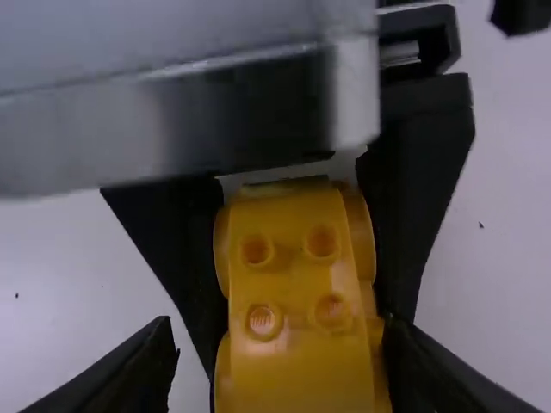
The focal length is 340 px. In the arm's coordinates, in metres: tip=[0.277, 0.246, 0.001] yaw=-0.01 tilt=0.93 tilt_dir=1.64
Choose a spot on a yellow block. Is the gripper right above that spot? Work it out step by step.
Yellow block: pixel (293, 284)
Where the gripper would land: (278, 334)
Error right in the picture ≈ 0.005 m
Error up in the picture ≈ 0.011 m
Picture right, in the arm's axes = (cos(yaw), sin(yaw)) = (cos(-0.01), sin(-0.01)) = (1.000, -0.010)
Picture up, in the arm's axes = (-sin(yaw), cos(yaw)) = (0.010, 1.000)
Move = error right × picture right + error up × picture up = 0.005 × (1.000, -0.010) + 0.011 × (0.010, 1.000) = (0.005, 0.011) m
Goal = tip + move = (0.277, 0.246) + (0.005, 0.011) = (0.282, 0.257) m
Distance to move = √(0.005² + 0.011²) = 0.012 m
Lined up (within 0.02 m)? 0.012 < 0.02, so yes
